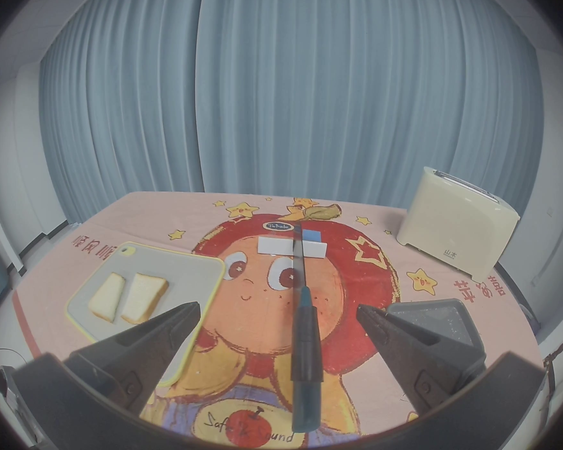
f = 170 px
Checking the spot at (421, 249) against the spot at (389, 155), the farther from the camera turns out to be the spot at (389, 155).
The spot at (396, 310) sits 18.1 cm from the camera.
The range from the camera to the spot at (290, 117) is 77.6 cm.
